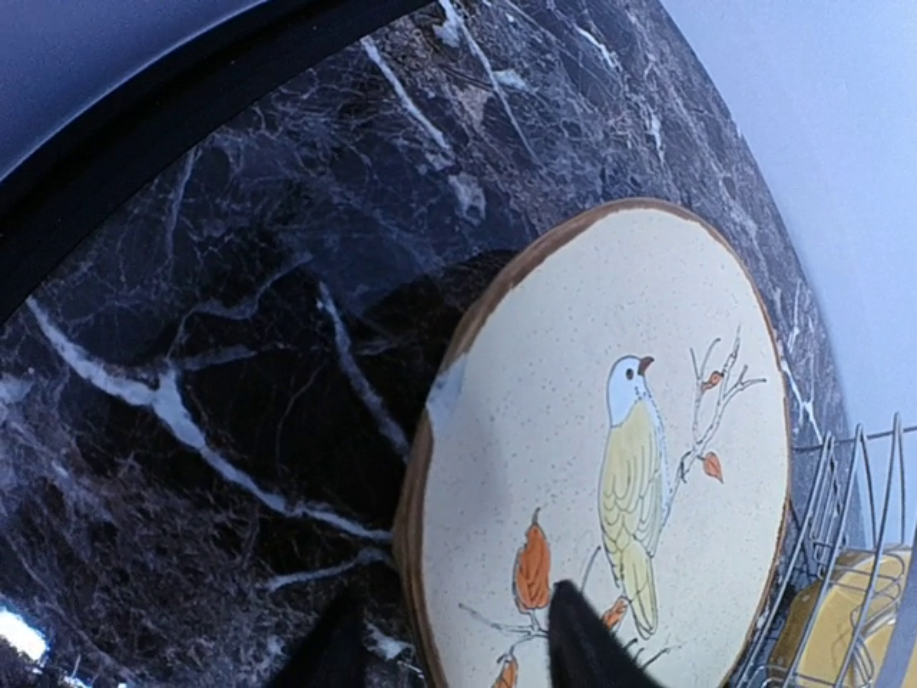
[request] How far away from the viewer does the yellow plate located at [838, 612] sit?
A) 0.104 m B) 0.218 m C) 0.049 m D) 0.023 m
[reply] B
[request] Is the yellow plate located at [838, 612] on the gripper's right or left side?
A) right B) left
[reply] A
